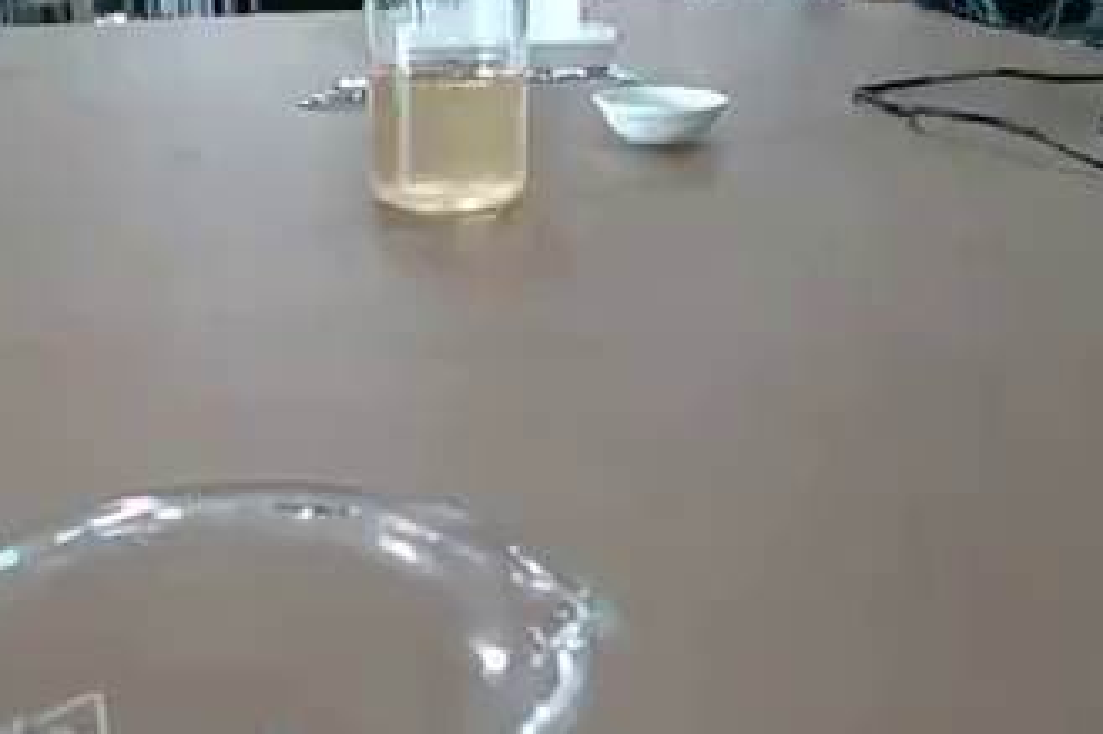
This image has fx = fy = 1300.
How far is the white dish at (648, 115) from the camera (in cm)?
65.0
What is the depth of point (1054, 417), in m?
0.323
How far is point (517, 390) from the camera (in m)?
0.355
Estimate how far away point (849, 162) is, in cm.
63.4
